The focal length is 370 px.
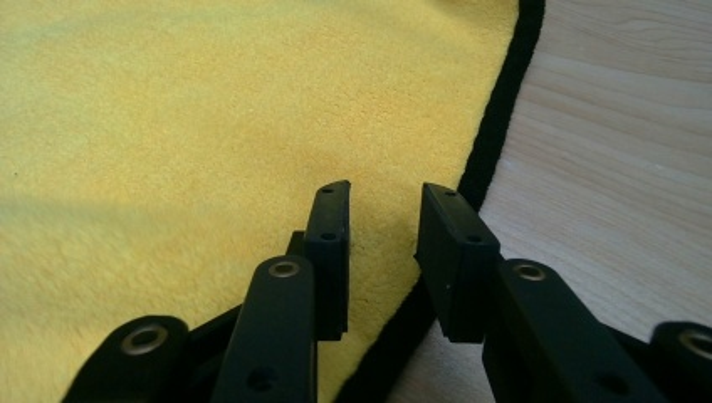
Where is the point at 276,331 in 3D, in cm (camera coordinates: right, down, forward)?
(-1.2, 2.0, 5.5)

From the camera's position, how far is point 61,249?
0.11m

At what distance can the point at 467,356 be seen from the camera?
0.336ft

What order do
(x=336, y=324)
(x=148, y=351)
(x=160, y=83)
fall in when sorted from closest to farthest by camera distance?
(x=148, y=351) < (x=336, y=324) < (x=160, y=83)

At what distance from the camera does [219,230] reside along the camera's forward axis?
0.12m

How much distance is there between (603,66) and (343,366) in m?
0.16

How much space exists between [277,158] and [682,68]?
0.18 metres

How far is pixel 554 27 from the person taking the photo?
6.61 inches

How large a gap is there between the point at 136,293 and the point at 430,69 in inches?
5.33

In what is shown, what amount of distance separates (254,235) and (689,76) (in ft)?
0.63

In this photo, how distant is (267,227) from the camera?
120mm

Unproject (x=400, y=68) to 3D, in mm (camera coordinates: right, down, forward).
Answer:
(19, -57, 153)

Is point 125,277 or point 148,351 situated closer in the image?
point 148,351

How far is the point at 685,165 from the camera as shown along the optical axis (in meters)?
0.13

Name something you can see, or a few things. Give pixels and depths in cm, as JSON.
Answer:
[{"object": "cloth", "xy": [168, 108], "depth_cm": 14.0}]

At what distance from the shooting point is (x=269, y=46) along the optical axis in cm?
15.7

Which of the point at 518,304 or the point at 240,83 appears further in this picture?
the point at 240,83

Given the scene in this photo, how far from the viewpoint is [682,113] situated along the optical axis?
0.14m
